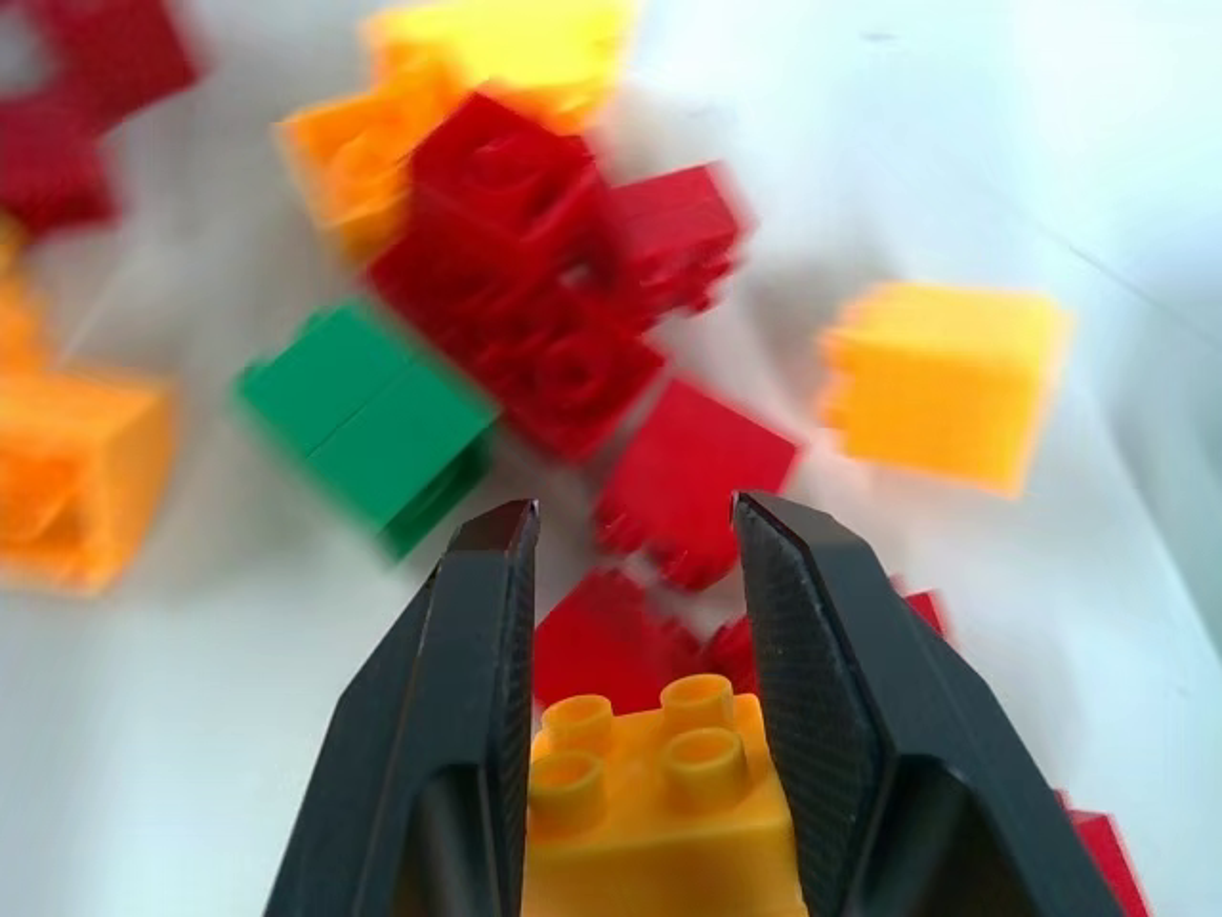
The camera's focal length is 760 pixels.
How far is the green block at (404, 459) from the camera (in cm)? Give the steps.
True size ≈ 3.1 cm
Edges: (353, 511), (473, 390)
Size in pixels = √((473 - 353)² + (511 - 390)²) = 170 px
Distance = focal length · true size / size in pixels = 760 · 3.1 / 170 = 13.9 cm
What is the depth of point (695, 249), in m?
0.161
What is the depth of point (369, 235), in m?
0.166
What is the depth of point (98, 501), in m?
0.131
